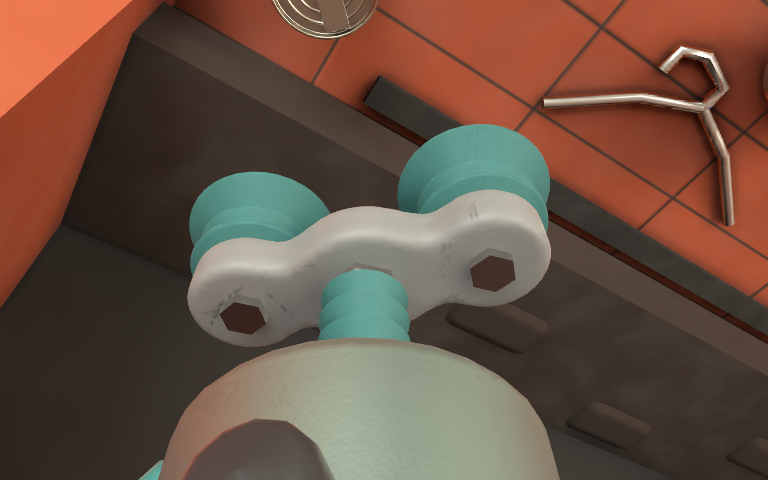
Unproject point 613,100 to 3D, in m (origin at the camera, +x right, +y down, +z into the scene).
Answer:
(0.177, -0.107, 0.462)

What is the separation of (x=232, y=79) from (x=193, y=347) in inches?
6.79

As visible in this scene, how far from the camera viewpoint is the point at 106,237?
1.342ft

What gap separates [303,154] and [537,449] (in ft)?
1.055

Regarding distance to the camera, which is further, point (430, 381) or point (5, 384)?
point (5, 384)

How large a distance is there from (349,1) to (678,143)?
12.47 inches

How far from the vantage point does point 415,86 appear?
1.519 ft

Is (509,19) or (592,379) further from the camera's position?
(592,379)

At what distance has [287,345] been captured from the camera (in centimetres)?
43.8

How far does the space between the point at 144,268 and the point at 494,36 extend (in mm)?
300

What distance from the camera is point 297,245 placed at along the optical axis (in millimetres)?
113

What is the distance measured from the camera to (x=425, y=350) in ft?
0.225

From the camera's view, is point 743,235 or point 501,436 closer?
point 501,436

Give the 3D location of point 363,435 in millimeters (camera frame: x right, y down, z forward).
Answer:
(-2, 19, 58)

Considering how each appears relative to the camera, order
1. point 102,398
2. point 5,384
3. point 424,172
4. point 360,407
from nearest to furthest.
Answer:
1. point 360,407
2. point 424,172
3. point 5,384
4. point 102,398

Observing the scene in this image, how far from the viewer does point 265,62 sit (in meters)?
0.394

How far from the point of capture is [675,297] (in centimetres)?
51.9

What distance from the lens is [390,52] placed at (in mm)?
447

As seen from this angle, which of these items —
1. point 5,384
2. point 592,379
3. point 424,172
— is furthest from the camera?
point 592,379

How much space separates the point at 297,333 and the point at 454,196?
357 millimetres

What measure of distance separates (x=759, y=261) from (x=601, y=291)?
237mm

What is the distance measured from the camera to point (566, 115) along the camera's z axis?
1.574ft

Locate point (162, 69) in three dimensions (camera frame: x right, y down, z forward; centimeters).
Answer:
(-12.5, -9.6, 33.9)
